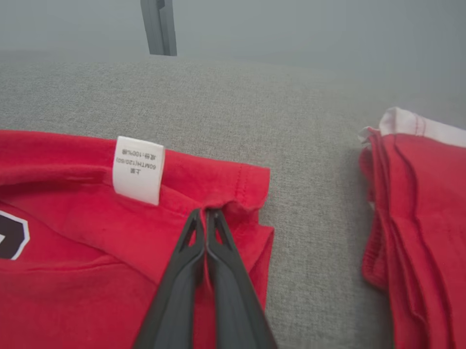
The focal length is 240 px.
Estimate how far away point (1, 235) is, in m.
0.142
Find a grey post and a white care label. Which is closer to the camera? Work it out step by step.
Grey post: at (158, 27), depth ≈ 57.3 cm
White care label: at (138, 170), depth ≈ 11.7 cm
Comparison: 11.7 < 57.3
Closer: white care label
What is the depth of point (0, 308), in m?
0.110
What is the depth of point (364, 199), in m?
0.159
